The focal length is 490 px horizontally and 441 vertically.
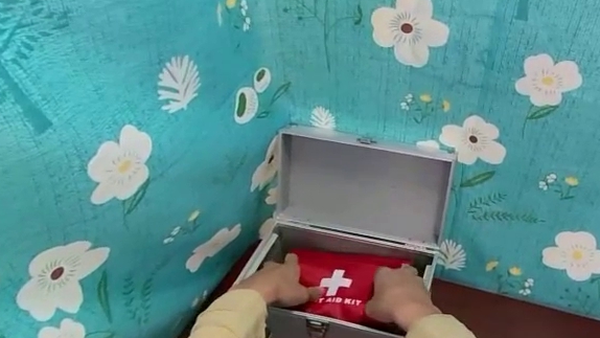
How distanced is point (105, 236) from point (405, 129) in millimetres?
377

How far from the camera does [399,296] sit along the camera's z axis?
537 mm

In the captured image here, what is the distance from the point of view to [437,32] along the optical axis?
540 mm

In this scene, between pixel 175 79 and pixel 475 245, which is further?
pixel 475 245

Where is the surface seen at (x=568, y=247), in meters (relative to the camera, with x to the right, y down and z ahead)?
(0.380, 0.126, 0.647)

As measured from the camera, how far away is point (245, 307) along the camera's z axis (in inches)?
20.61

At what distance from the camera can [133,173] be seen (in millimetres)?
464

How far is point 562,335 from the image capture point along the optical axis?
77.0 centimetres

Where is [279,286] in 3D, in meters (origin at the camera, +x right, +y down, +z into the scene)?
(-0.021, 0.150, 0.597)

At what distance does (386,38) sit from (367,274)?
0.361m

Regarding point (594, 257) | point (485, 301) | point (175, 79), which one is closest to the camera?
point (175, 79)

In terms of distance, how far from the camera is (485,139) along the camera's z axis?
0.622 m

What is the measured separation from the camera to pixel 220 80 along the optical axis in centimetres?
56.6

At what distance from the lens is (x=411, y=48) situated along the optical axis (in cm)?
57.4

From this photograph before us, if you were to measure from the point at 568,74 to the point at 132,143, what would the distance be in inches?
17.28

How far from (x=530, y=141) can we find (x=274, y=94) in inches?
13.64

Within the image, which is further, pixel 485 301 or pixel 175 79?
pixel 485 301

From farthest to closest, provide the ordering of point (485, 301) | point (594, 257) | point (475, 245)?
point (485, 301), point (475, 245), point (594, 257)

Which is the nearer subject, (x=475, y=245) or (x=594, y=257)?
(x=594, y=257)

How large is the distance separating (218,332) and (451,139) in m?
0.383

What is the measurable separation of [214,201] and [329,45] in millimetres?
254

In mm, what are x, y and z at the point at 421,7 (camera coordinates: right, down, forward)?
(133, -200, 532)

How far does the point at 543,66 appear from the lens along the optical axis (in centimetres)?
50.6
